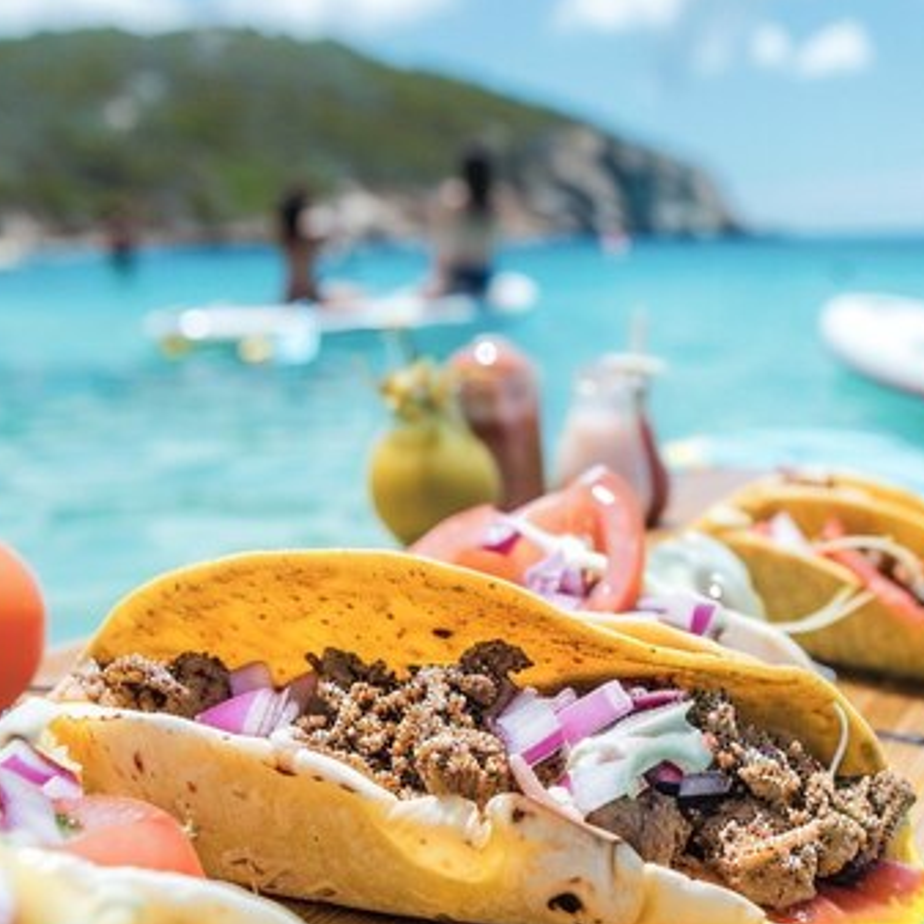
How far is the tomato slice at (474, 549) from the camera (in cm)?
50.5
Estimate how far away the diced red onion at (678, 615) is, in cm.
47.7
